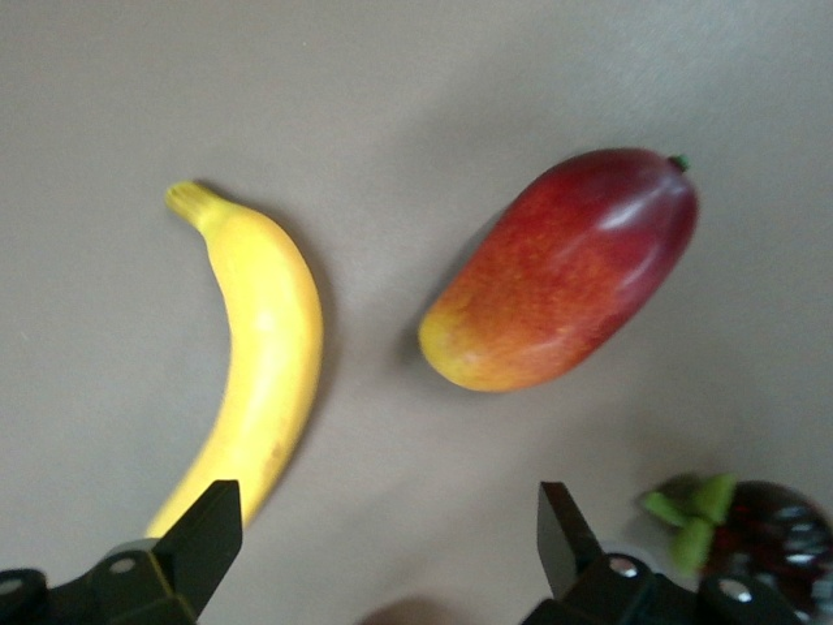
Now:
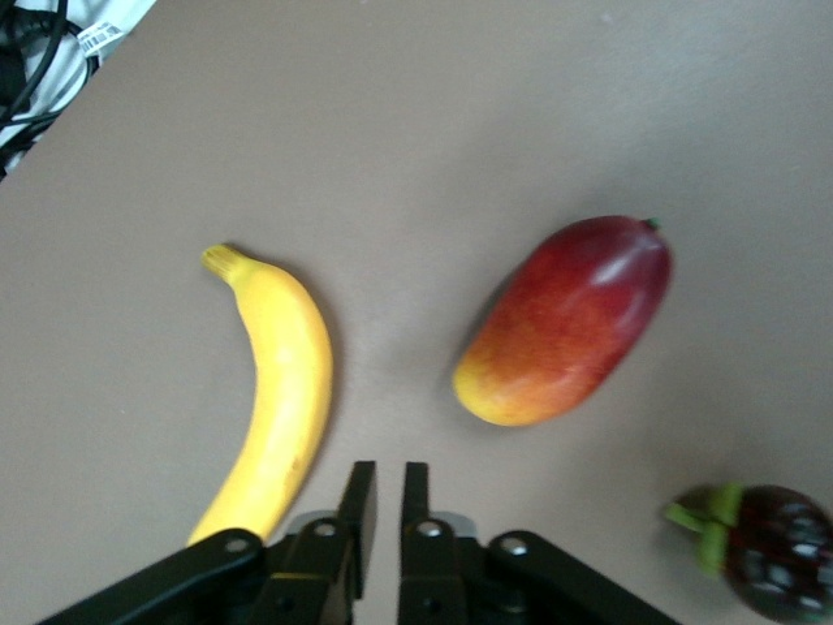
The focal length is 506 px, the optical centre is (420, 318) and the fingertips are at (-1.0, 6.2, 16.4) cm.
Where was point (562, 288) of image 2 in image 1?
[564, 229]
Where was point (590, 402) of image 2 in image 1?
[577, 372]
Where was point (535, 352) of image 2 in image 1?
[521, 305]
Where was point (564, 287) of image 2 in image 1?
[565, 227]
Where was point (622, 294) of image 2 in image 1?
[636, 243]
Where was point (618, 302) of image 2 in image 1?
[630, 253]
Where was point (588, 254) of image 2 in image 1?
[599, 191]
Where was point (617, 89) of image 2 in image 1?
out of view
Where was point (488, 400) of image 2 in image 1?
[459, 358]
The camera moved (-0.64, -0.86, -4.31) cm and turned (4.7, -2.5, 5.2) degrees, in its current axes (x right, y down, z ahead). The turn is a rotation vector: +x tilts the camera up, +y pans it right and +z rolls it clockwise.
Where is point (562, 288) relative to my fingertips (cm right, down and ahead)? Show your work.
In image 1: (564, 229)
Lens distortion: small
With the camera's turn undone = (564, 229) rotated by (-4.7, 2.5, -5.2) degrees = (579, 257)
Parallax in y = 257 − 288 = -31 px
Pixels from centre = 257 − 318 = -61 px
Depth = (focal length × move down − pixels from centre × move ahead) ÷ parallax = (506 × (-0.86) − (-61) × (-4.31)) ÷ (-31) = (-435.16 − 262.91) ÷ (-31) = -698.07 ÷ (-31) = 22.5 cm
Right of the camera = (x − centre x) × depth ÷ focal length = (562 − 420) × 22.5 ÷ 506 = 6.3 cm
Down from the camera = (y − centre y) × depth ÷ focal length = (288 − 318) × 22.5 ÷ 506 = -1.3 cm
Offset = (right, down, depth) − fingertips = (6.3, -1.3, 22.5) − (-1.0, 6.2, 16.4) = (7.3, -7.5, 6.1) cm
Between the fingers? no
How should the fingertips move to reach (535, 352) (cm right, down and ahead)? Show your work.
In image 1: (521, 305)
Lens distortion: small
With the camera's turn undone = (521, 305) rotated by (-4.7, 2.5, -5.2) degrees = (544, 336)
Parallax in y = 336 − 352 = -16 px
Pixels from centre = 336 − 318 = 18 px
Depth = (focal length × move down − pixels from centre × move ahead) ÷ parallax = (506 × (-0.86) − 18 × (-4.31)) ÷ (-16) = (-435.16 − (-77.58)) ÷ (-16) = -357.58 ÷ (-16) = 22.3 cm
Right of the camera = (x − centre x) × depth ÷ focal length = (535 − 420) × 22.3 ÷ 506 = 5.1 cm
Down from the camera = (y − centre y) × depth ÷ focal length = (352 − 318) × 22.3 ÷ 506 = 1.5 cm
Offset = (right, down, depth) − fingertips = (5.1, 1.5, 22.3) − (-1.0, 6.2, 16.4) = (6.1, -4.7, 5.9) cm
Between the fingers? no
